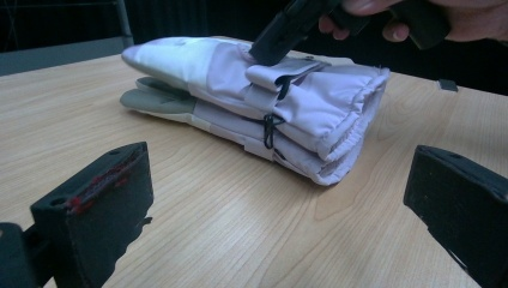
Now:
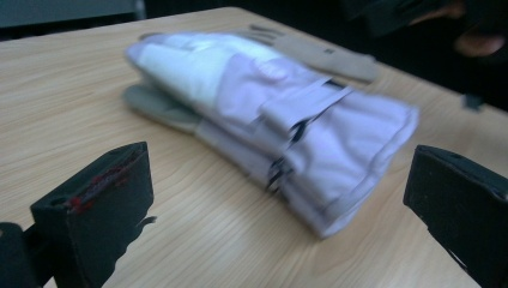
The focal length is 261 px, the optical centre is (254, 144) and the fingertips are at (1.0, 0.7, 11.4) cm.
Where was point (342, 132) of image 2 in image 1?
[322, 88]
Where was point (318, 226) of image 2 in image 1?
[312, 171]
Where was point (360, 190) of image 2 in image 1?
[345, 123]
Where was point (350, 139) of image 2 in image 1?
[330, 91]
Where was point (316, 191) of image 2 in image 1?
[305, 130]
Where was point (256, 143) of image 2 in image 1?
[247, 106]
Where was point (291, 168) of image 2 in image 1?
[281, 119]
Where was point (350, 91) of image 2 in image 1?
[326, 64]
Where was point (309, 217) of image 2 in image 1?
[303, 165]
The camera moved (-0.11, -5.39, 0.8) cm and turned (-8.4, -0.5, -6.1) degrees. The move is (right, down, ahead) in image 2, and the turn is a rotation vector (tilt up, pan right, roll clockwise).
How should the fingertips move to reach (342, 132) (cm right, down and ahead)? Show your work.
Same point in image 1: (322, 88)
Lens distortion: small
Corrected for the turn = (322, 88) rotated by (8.4, 0.5, 6.1) degrees = (335, 54)
Parallax in y = 54 - 132 = -78 px
Pixels from centre = 54 - 144 = -90 px
Depth = (focal length * move down - pixels from centre * move ahead) / parallax = (261 * (-5.39) - (-90) * 0.8) / (-78) = (-1406.79 - (-72)) / (-78) = -1334.79 / (-78) = 17.1 cm
Right of the camera = (x - centre x) * depth / focal length = (342 - 254) * 17.1 / 261 = 5.8 cm
Down from the camera = (y - centre y) * depth / focal length = (132 - 144) * 17.1 / 261 = -0.8 cm
Offset = (right, down, depth) - fingertips = (5.8, -0.8, 17.1) - (1.0, 0.7, 11.4) = (4.8, -1.5, 5.7) cm
Between the fingers? no
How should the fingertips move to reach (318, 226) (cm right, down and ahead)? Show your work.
Same point in image 1: (312, 171)
Lens distortion: small
Corrected for the turn = (312, 171) rotated by (8.4, 0.5, 6.1) degrees = (313, 139)
Parallax in y = 139 - 226 = -87 px
Pixels from centre = 139 - 144 = -5 px
Depth = (focal length * move down - pixels from centre * move ahead) / parallax = (261 * (-5.39) - (-5) * 0.8) / (-87) = (-1406.79 - (-4)) / (-87) = -1402.79 / (-87) = 16.1 cm
Right of the camera = (x - centre x) * depth / focal length = (318 - 254) * 16.1 / 261 = 3.9 cm
Down from the camera = (y - centre y) * depth / focal length = (226 - 144) * 16.1 / 261 = 5.1 cm
Offset = (right, down, depth) - fingertips = (3.9, 5.1, 16.1) - (1.0, 0.7, 11.4) = (2.9, 4.4, 4.7) cm
Between the fingers? no
